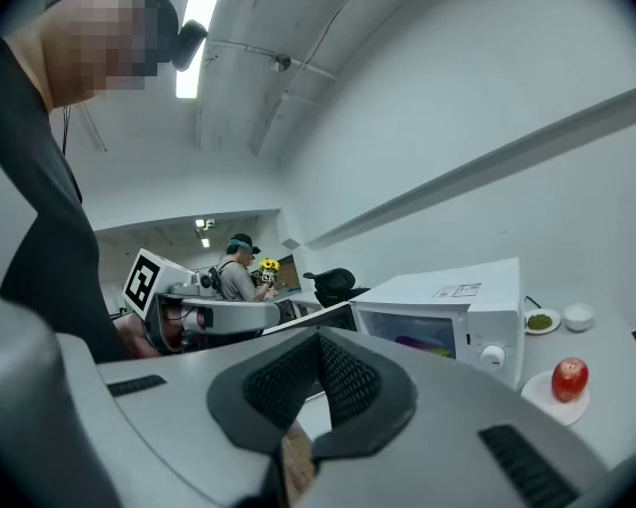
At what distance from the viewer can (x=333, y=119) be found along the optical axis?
1.607 meters

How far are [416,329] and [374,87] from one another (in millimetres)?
1864

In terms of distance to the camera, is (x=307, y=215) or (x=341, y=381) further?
(x=307, y=215)

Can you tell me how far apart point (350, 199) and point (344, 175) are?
267 millimetres

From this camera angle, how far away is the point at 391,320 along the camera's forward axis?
0.609m

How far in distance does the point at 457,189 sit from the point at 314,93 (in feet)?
6.436

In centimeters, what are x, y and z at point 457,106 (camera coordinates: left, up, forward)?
(-91.5, 95.4, 70.3)

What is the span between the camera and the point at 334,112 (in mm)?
1558

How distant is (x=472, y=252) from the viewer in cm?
99.3

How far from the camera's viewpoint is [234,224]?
15.670 feet

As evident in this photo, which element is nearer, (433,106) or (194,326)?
(194,326)

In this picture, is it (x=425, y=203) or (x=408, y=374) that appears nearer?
(x=408, y=374)

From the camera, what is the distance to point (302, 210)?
2.503m

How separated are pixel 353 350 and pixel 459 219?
1.415 meters

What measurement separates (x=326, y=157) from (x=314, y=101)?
2.701ft

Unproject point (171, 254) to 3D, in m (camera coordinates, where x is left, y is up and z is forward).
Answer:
(3.991, -0.066, 3.910)

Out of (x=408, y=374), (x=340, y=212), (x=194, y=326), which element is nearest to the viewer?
(x=408, y=374)

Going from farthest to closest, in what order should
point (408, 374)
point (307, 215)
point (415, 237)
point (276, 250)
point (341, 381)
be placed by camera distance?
point (276, 250), point (307, 215), point (415, 237), point (341, 381), point (408, 374)

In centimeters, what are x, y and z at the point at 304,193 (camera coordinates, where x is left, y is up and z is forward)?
(18.9, 86.7, 235.8)

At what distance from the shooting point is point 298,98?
5.142 feet

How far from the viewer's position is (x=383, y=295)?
0.472 metres

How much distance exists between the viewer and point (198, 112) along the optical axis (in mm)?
1472

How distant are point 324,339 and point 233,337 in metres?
0.113
